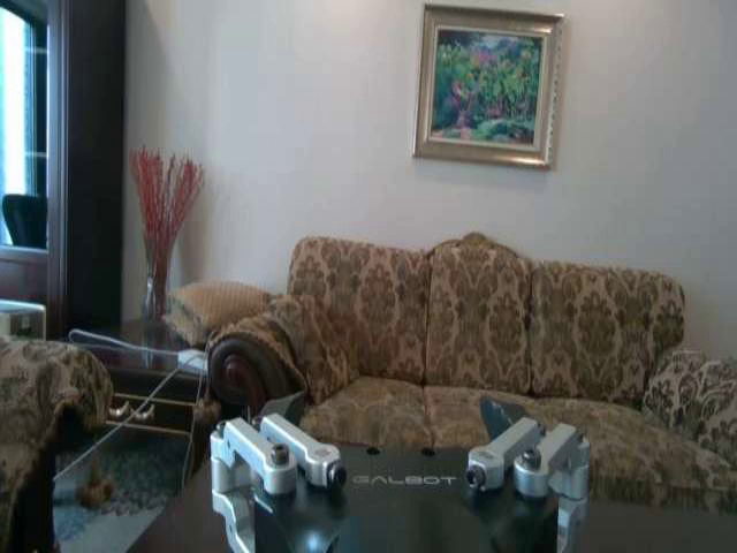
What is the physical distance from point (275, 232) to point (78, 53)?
1208mm

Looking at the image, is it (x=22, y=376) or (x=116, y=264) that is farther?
(x=116, y=264)

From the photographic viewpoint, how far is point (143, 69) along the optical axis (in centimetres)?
229.8

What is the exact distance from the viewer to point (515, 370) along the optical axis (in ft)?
6.10

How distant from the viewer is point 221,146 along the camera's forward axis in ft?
7.48

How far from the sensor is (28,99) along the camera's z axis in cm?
194.5

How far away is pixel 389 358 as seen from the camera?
188.0cm

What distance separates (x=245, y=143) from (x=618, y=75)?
2202mm

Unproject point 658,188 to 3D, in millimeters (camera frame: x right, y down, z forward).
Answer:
(1623, -386, 2141)

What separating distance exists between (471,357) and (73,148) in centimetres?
221.1

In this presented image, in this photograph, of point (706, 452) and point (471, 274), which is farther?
point (471, 274)

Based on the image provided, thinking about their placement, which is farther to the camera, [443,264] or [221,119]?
[221,119]

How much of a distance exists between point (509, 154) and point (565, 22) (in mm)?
644

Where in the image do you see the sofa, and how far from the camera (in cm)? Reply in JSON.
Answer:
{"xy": [484, 334], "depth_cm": 189.3}

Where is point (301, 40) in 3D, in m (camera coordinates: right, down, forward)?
(-0.444, -1.065, 2.238)

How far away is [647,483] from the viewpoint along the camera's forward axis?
49.10 inches

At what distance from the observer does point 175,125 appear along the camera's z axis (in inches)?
90.28

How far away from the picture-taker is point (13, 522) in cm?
81.3
